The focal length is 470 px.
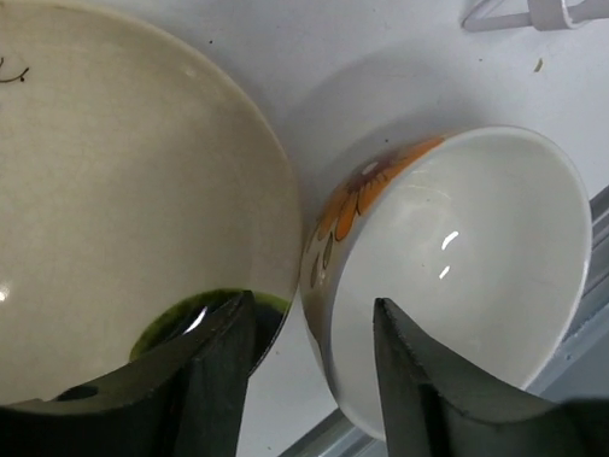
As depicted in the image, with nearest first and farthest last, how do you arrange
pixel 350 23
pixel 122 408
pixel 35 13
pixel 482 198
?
pixel 122 408
pixel 35 13
pixel 350 23
pixel 482 198

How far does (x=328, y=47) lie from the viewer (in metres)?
0.18

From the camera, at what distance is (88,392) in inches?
3.00

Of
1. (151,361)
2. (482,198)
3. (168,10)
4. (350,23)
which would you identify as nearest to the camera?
(151,361)

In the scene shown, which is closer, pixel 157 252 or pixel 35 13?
pixel 35 13

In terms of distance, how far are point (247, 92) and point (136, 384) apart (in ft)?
0.39

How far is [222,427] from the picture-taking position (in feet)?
0.35

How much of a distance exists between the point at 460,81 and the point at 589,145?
103 mm

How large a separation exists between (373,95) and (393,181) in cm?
7.0

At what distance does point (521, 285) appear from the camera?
20.0 centimetres

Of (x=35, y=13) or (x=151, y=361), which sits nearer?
(x=151, y=361)

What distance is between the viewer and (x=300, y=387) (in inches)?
8.66

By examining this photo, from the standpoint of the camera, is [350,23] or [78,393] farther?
[350,23]

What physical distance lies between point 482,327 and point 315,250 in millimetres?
98

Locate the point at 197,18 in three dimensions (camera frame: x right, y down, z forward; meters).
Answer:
(-0.035, -0.069, 0.159)

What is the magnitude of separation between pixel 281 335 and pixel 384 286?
0.177 feet

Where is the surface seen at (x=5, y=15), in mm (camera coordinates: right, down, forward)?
(-78, -56, 129)

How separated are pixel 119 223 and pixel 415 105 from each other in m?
0.13

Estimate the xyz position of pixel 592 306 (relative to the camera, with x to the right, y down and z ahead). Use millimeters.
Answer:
(190, 51, 296)

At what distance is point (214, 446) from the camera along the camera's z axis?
0.10m

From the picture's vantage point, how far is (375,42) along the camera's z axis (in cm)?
18.6

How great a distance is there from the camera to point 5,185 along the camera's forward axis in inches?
5.81

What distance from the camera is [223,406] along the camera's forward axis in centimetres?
10.7
